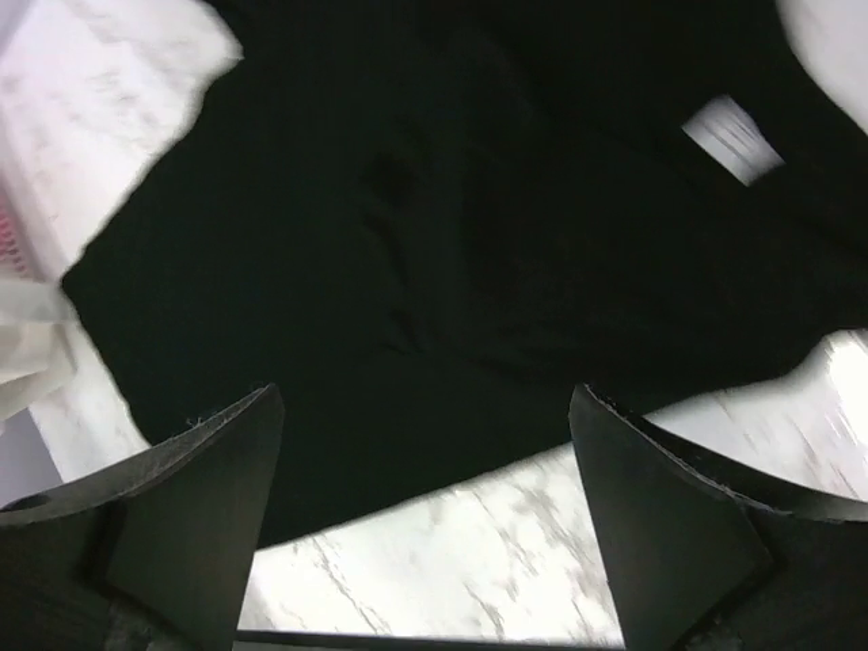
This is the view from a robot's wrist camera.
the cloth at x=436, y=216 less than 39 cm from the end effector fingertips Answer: Yes.
